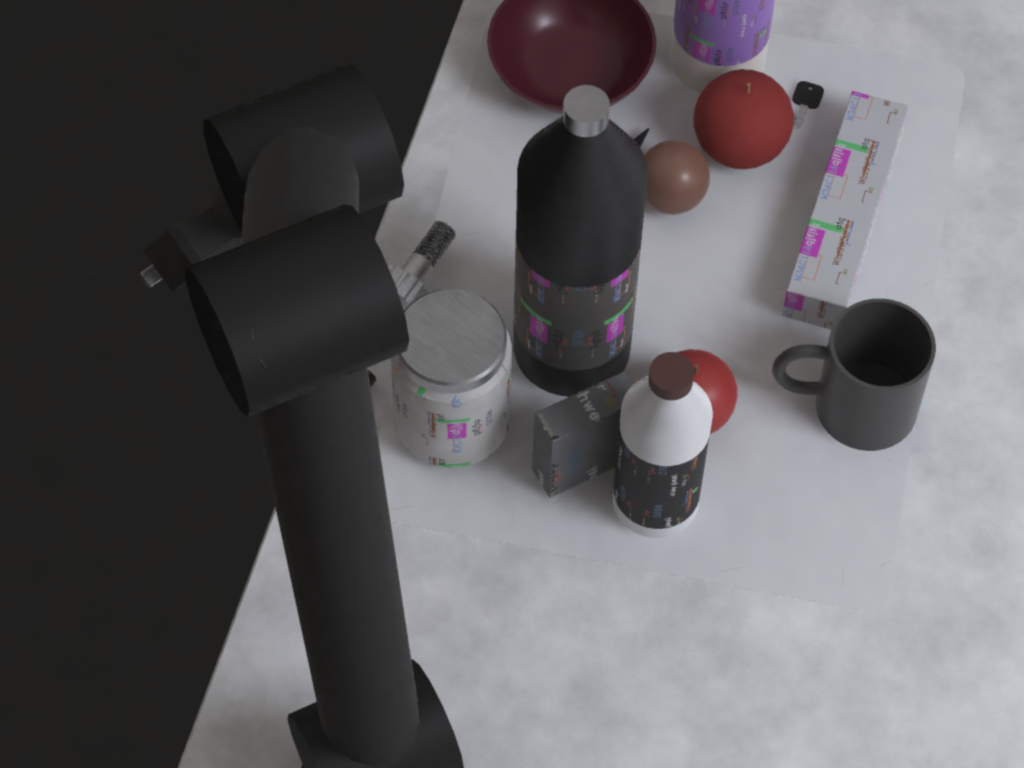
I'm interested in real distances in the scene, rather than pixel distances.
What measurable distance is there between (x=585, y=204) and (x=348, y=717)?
37.7cm

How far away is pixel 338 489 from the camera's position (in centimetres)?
146.4

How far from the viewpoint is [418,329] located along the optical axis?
1.88 meters

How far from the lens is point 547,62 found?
2.14m

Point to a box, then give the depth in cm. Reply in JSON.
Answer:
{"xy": [845, 210], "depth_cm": 203.8}

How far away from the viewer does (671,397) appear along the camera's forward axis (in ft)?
5.89

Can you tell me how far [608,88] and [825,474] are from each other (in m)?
0.37

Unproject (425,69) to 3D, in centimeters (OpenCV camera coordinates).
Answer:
(-9.3, -33.8, 290.9)

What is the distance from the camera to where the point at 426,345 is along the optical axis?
1878 millimetres

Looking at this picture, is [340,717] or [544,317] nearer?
[340,717]

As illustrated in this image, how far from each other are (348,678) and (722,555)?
0.40m

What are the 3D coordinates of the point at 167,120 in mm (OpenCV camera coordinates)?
(-366, -280, 2872)

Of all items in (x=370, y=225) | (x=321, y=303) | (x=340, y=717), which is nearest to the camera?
(x=321, y=303)

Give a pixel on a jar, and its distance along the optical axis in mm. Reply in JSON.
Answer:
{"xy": [452, 379], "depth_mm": 1865}

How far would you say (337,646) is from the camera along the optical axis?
159.6cm

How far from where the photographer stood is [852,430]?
196.0 cm

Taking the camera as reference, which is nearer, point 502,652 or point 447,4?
point 502,652

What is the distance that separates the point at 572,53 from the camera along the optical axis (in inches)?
84.59

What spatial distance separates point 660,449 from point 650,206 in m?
0.29
